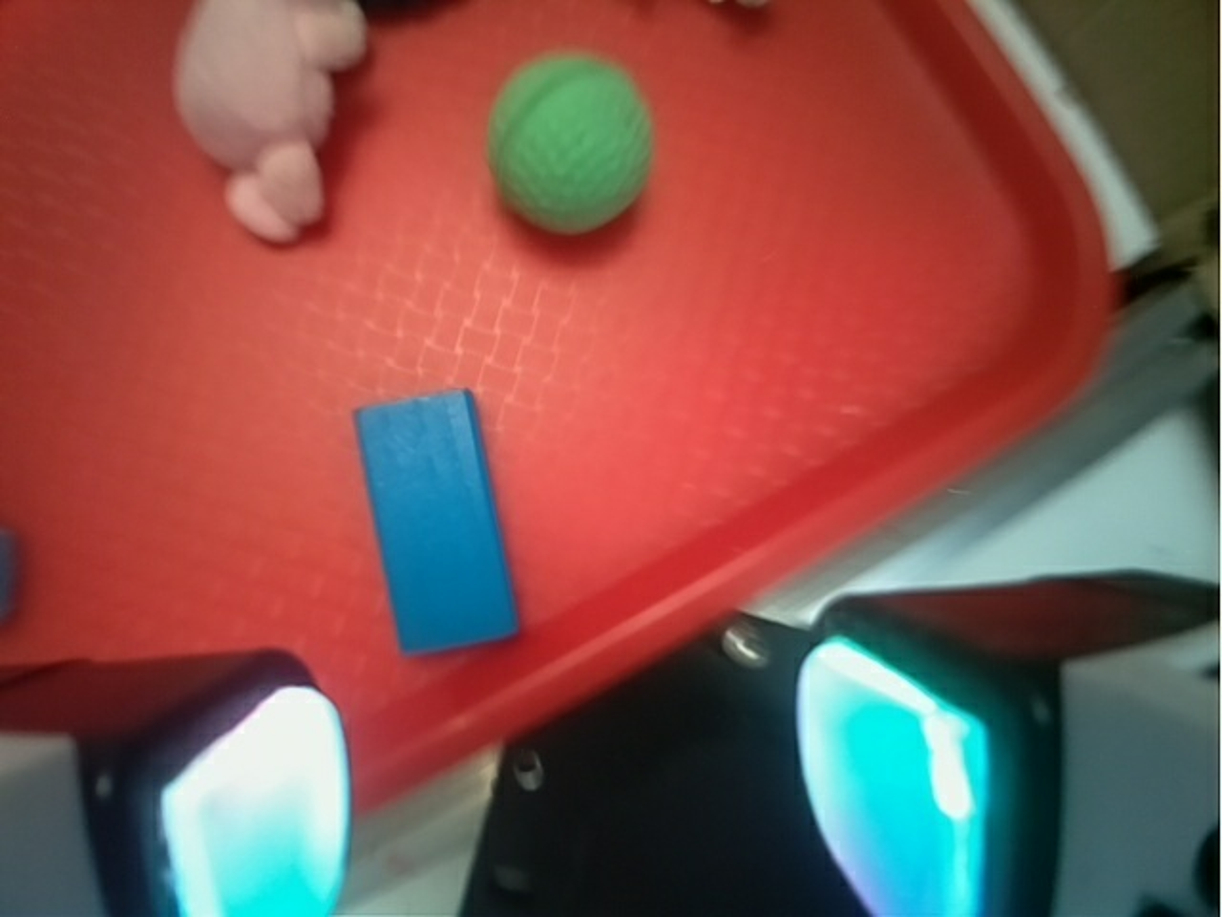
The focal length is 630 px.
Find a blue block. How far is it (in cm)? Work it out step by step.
Pixel: (422, 444)
Endpoints: (412, 400), (461, 646)
Span in pixels = sqrt((461 - 412)^2 + (646 - 400)^2) = 251 px
True span: about 6.3 cm
Depth = focal length * true span / span in pixels = 630 * 6.3 / 251 = 15.8 cm
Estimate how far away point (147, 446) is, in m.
0.168
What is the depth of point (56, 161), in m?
0.171
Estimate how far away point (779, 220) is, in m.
0.185
